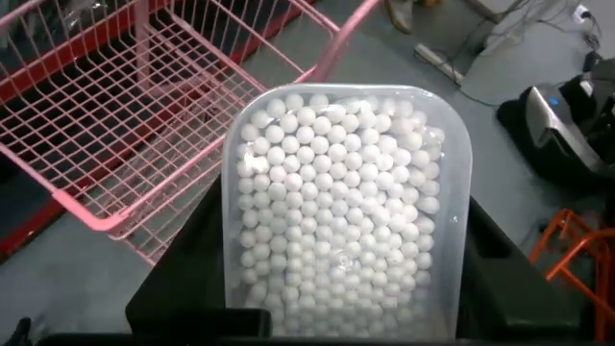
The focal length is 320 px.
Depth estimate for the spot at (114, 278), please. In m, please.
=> 0.98 metres
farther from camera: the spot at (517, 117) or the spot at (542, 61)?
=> The spot at (542, 61)
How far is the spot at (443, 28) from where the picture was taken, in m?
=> 1.79 metres
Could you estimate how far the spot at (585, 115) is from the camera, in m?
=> 1.48 metres
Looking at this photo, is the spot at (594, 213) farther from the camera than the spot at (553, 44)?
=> Nope
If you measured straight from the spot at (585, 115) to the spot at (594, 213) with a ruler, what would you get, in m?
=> 0.53 metres
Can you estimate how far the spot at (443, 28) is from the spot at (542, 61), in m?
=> 0.69 metres
